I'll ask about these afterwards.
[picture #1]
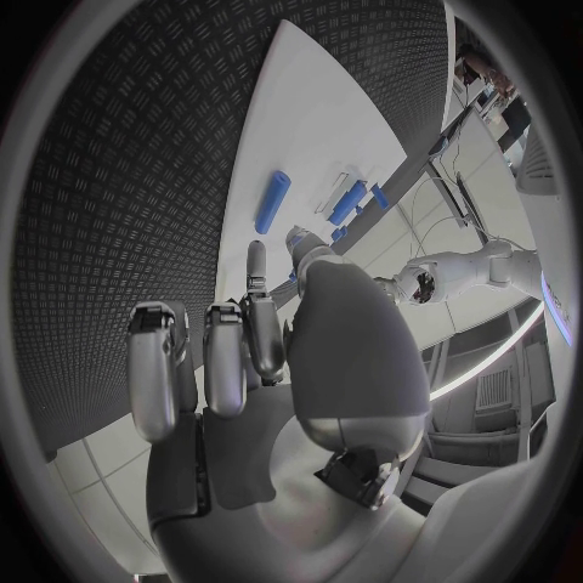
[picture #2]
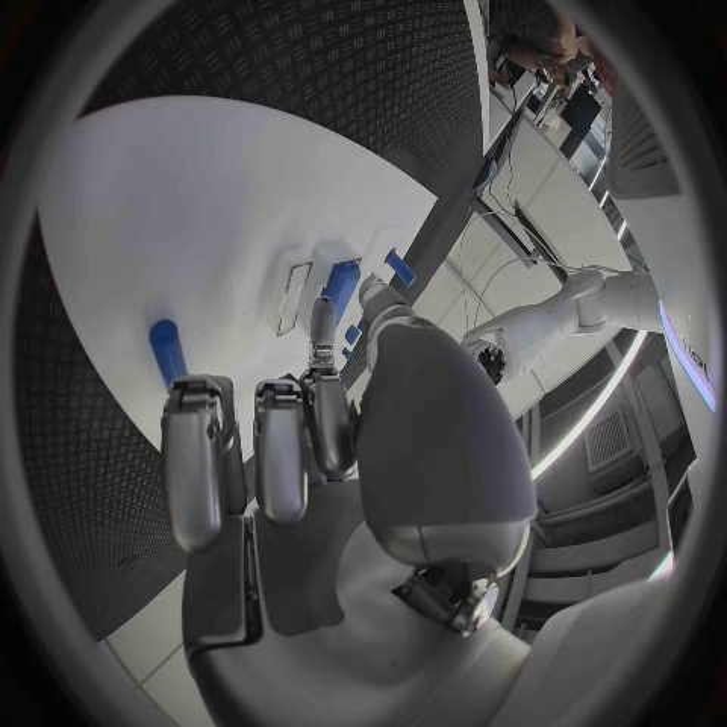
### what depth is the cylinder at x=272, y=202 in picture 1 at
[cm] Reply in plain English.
Approximately 12.2 cm.

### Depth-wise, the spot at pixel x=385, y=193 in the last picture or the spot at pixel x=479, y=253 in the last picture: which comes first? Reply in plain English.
It looks like the spot at pixel x=385, y=193 in the last picture is nearer.

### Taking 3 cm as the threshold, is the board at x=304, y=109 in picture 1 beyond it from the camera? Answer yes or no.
yes

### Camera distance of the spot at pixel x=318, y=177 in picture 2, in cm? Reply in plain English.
Around 10.0 cm.

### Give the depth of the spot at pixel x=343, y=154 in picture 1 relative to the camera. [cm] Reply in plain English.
Depth: 14.7 cm.

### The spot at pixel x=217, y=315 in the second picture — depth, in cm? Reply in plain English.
Approximately 10.1 cm.

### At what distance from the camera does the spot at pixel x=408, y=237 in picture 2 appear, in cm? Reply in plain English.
I'd estimate 28.2 cm.

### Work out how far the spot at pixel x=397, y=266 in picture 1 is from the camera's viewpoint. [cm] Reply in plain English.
I'd estimate 142.2 cm.

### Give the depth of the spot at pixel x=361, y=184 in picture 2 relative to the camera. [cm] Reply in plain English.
The depth is 13.1 cm.

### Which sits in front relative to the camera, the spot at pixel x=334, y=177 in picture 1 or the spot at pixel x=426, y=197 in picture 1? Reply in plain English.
the spot at pixel x=334, y=177 in picture 1

